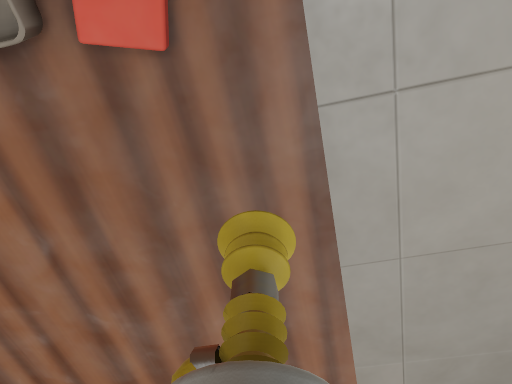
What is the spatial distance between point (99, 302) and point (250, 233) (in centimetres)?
30.6

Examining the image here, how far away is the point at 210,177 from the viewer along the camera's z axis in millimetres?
290

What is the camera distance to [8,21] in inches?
9.08

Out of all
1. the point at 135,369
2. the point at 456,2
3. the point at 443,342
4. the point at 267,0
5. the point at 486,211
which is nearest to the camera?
the point at 267,0

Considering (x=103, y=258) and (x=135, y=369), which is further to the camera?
(x=135, y=369)

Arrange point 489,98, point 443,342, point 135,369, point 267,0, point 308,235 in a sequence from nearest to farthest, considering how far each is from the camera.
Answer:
point 267,0
point 308,235
point 135,369
point 489,98
point 443,342

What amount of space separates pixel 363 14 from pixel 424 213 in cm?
64.1

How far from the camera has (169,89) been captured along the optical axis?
25.4 centimetres

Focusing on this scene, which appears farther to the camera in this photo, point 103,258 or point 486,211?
point 486,211

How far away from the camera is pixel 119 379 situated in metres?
0.434

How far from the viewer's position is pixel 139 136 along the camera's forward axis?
10.74 inches

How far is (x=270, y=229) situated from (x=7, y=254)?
0.312m

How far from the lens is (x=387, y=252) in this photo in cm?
132.2

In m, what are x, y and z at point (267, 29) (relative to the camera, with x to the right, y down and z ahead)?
(0.007, -0.097, 0.233)

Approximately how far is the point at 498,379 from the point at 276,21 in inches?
79.85

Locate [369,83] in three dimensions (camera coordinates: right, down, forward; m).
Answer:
(0.295, -0.282, 1.012)

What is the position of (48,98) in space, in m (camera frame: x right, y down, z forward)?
(-0.138, -0.062, 0.259)

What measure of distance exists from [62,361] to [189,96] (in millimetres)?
335

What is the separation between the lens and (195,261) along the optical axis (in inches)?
13.22

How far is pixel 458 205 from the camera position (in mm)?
1213

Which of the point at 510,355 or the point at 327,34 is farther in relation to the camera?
the point at 510,355

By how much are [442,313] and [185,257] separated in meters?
1.440

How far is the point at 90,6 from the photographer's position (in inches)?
8.55
